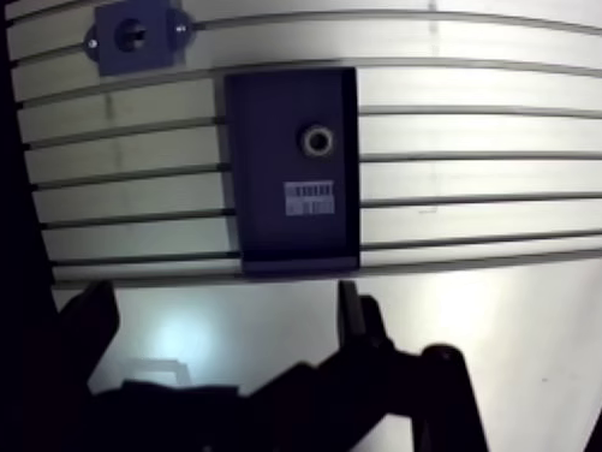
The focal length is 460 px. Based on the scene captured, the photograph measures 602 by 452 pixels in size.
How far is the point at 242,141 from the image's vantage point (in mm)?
463

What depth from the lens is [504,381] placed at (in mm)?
565

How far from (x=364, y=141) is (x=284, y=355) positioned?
271mm

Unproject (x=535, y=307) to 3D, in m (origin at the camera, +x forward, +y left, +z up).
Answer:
(0.524, -0.297, -0.101)

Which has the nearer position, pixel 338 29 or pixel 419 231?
pixel 338 29

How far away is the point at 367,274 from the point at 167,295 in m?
0.231

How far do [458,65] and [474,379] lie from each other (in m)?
0.397

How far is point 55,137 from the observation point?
468 mm

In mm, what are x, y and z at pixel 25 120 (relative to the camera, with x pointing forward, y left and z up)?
(456, 319, 124)

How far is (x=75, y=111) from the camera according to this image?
1.490 feet

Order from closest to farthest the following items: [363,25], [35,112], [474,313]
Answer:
[363,25]
[35,112]
[474,313]

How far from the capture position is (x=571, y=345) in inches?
21.49

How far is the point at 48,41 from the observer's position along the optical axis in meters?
0.425

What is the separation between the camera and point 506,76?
43.9 centimetres

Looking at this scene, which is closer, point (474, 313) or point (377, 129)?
point (377, 129)

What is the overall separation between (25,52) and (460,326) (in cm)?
61.0

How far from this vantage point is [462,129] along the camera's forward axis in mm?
461

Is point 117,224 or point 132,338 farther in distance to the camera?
point 132,338

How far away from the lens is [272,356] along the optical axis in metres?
0.546

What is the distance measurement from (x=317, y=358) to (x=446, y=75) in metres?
0.360

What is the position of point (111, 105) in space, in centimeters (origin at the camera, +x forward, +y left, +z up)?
(45.3, 20.4, 13.0)

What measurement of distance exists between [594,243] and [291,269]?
38.9cm

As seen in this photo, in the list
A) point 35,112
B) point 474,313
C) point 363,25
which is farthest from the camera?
point 474,313
